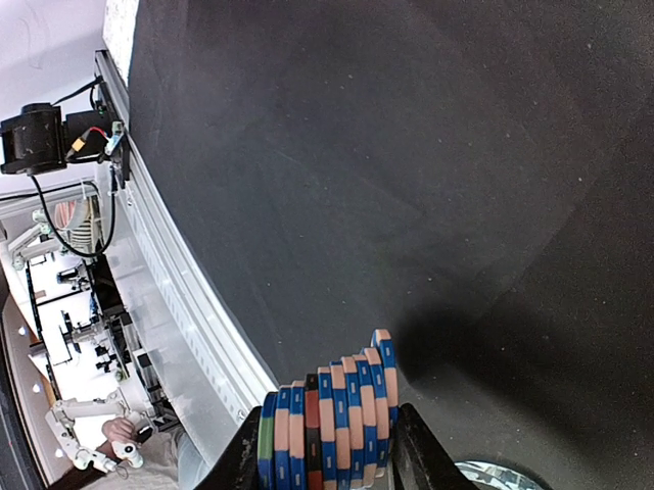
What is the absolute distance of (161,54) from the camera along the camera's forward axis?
21.9 cm

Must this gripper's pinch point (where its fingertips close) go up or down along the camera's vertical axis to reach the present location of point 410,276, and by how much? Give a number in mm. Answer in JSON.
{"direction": "up", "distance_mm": 42}

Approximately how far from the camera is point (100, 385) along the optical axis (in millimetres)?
2722

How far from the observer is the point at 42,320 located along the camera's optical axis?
280.8 cm

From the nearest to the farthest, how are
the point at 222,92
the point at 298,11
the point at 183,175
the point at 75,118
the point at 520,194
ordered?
the point at 520,194 → the point at 298,11 → the point at 222,92 → the point at 183,175 → the point at 75,118

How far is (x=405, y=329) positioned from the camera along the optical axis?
116 millimetres

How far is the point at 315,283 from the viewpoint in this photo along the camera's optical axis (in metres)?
0.147

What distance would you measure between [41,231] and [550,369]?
4.623ft

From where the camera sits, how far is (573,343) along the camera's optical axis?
73mm

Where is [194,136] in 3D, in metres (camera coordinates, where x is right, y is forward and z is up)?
(-0.084, 0.201, 0.067)

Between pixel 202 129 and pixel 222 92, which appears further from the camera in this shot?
pixel 202 129

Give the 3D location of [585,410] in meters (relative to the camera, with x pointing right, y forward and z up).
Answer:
(0.073, 0.072, -0.048)

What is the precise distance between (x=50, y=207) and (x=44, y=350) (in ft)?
10.600

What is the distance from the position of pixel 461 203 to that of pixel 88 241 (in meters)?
0.908

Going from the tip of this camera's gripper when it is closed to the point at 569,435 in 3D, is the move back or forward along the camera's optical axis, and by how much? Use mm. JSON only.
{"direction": "back", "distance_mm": 17}

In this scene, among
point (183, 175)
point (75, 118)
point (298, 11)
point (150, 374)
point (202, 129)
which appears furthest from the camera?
point (150, 374)

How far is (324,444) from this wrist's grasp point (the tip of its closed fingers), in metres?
0.024

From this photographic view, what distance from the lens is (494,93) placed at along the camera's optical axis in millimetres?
75

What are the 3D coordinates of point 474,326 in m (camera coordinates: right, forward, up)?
(0.043, 0.096, -0.025)

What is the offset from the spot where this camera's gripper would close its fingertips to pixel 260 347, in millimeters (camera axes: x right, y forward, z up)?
(-44, 113, -12)

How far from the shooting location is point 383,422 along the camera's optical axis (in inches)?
2.97

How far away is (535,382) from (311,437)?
0.214 feet

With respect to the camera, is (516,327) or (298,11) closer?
(516,327)

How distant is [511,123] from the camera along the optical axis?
0.242 feet

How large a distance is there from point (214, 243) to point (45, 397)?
12.437ft

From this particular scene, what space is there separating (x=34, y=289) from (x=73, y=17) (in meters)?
4.048
